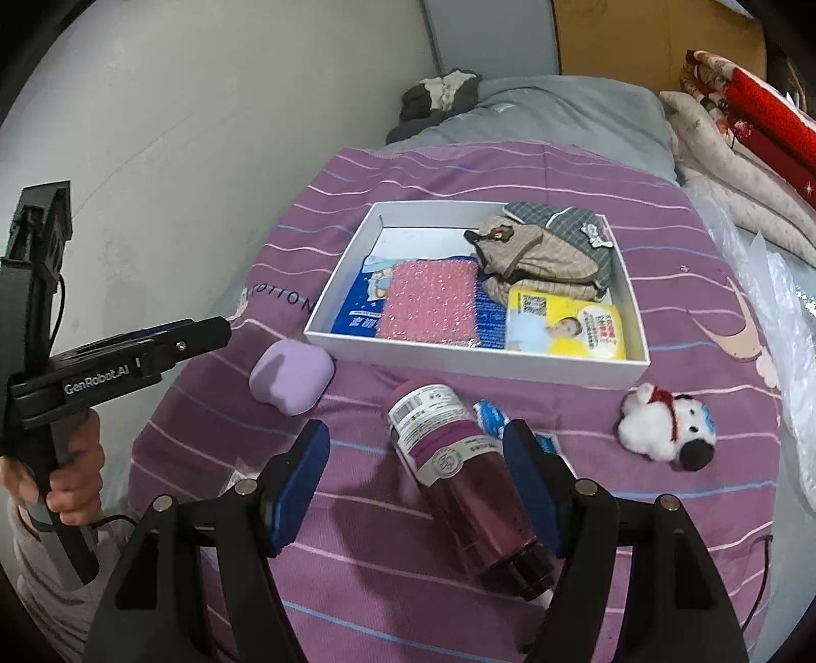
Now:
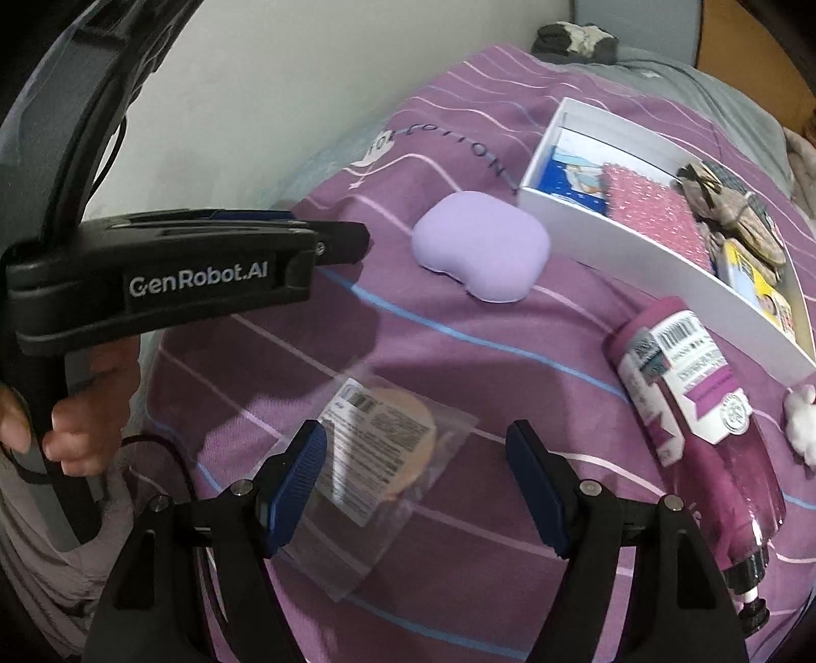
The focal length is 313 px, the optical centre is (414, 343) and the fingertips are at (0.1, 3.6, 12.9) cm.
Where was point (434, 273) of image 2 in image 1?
[263, 404]
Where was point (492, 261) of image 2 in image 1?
[286, 392]
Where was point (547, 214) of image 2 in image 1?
[326, 344]
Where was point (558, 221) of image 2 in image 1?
[333, 347]
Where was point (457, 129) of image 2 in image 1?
[286, 278]
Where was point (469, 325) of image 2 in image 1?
[288, 428]
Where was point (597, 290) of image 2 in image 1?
[371, 381]
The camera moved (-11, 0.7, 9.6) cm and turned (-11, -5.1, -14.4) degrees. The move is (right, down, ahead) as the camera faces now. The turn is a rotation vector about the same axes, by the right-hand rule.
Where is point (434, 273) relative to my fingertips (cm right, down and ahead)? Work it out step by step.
Same point in image 1: (263, 404)
Lens distortion: too large to triangulate
Depth ≈ 14.9 cm
Right of the camera = (x − centre x) × depth ÷ focal length = (434 − 414) × 14.9 ÷ 313 = 1.0 cm
Down from the camera = (y − centre y) × depth ÷ focal length = (273 − 343) × 14.9 ÷ 313 = -3.3 cm
From the fingertips = (right, down, depth) − fingertips = (1.0, -3.3, 14.9) − (0.1, 3.6, 12.9) = (0.9, -6.9, 2.0) cm
Between the fingers? no
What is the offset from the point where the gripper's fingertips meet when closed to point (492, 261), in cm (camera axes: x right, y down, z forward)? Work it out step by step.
Same point in image 1: (286, 392)
Lens distortion: too large to triangulate
Depth ≈ 13.0 cm
Right of the camera ≈ 3.4 cm
Down from the camera ≈ -3.6 cm
From the fingertips = (right, down, depth) − fingertips = (3.4, -3.6, 13.0) − (0.1, 3.6, 12.9) = (3.3, -7.2, 0.1) cm
Between the fingers? no
